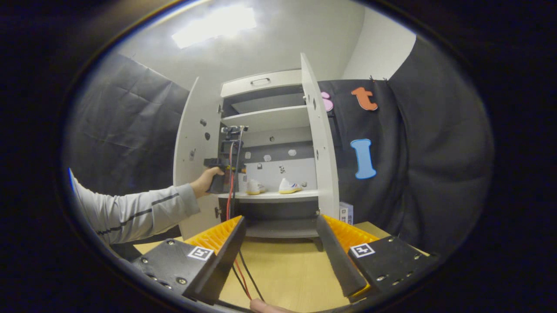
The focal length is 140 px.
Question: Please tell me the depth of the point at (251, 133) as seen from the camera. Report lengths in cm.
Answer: The point at (251, 133) sits about 93.4cm away.

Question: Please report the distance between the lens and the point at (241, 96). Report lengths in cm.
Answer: Somewhere near 71.5cm.

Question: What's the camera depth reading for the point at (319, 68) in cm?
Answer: The depth is 194.2cm.

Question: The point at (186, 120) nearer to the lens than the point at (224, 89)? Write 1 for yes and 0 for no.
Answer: 1

